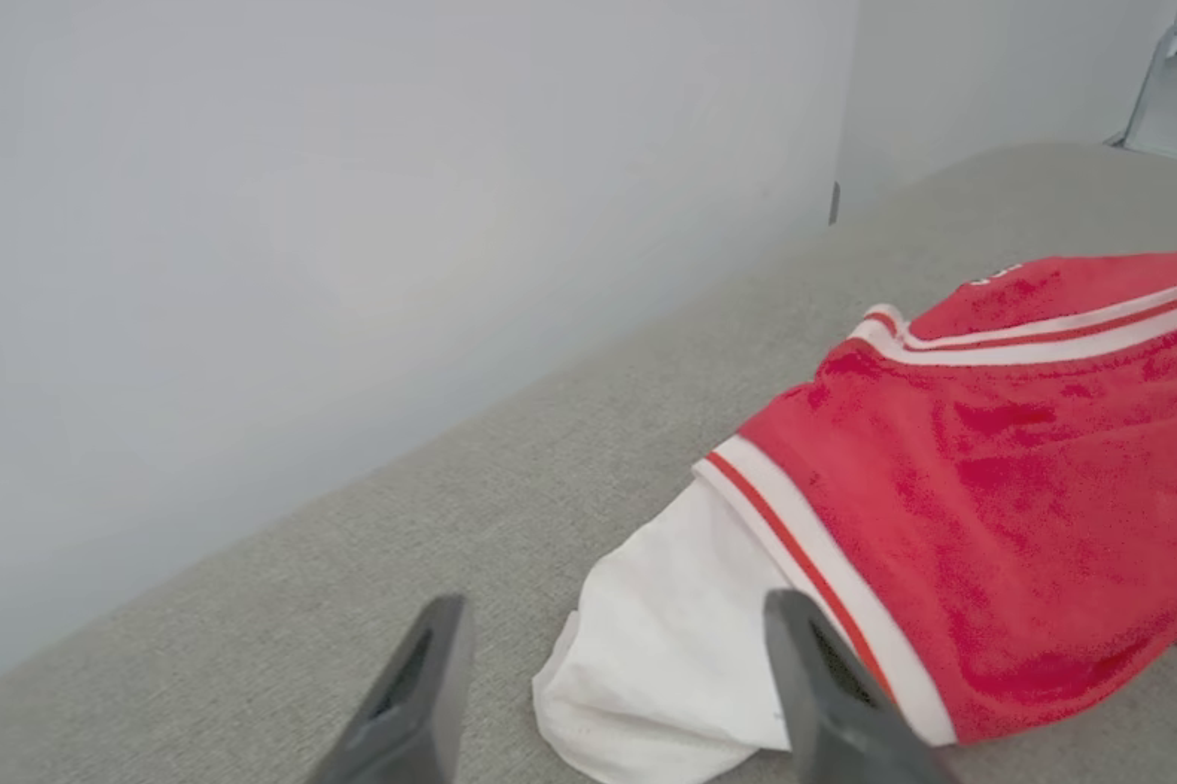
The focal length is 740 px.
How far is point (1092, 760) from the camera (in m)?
0.211
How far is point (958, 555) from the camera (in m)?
0.201
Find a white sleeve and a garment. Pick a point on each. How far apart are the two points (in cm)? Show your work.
White sleeve: at (656, 698), depth ≈ 20.2 cm
Garment: at (1052, 485), depth ≈ 21.1 cm
Offset in the image plane ≈ 12.9 cm
Depth offset = 21.1 - 20.2 = 0.9 cm
Total distance = √(offset in the image plane² + depth offset²) = √(12.9² + 0.9²) = 12.9 cm
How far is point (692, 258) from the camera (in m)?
0.568
